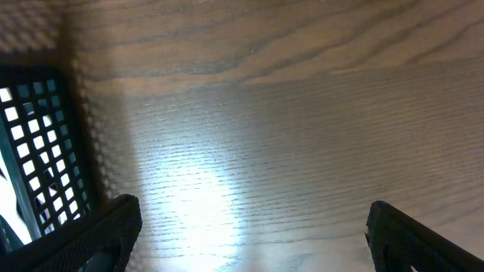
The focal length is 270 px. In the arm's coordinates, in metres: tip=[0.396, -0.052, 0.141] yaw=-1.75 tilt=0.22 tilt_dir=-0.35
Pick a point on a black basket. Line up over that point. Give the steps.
Black basket: at (31, 111)
Going straight down, the gripper lands at: (246, 122)
Gap right in the image ≈ -0.149 m
Gap up in the image ≈ 0.020 m
Image right, in the arm's axes = (cos(yaw), sin(yaw)) = (cos(-1.75), sin(-1.75)) = (-0.178, -0.984)
Image up, in the arm's axes = (-sin(yaw), cos(yaw)) = (0.984, -0.178)
Move = gap right × image right + gap up × image up = -0.149 × (-0.178, -0.984) + 0.020 × (0.984, -0.178) = (0.046, 0.143) m
Goal = tip + move = (0.396, -0.052) + (0.046, 0.143) = (0.442, 0.091) m
Distance to move = √(0.046² + 0.143²) = 0.150 m
Lined up before the move (within 0.02 m)? 0.150 ≥ 0.02, so no
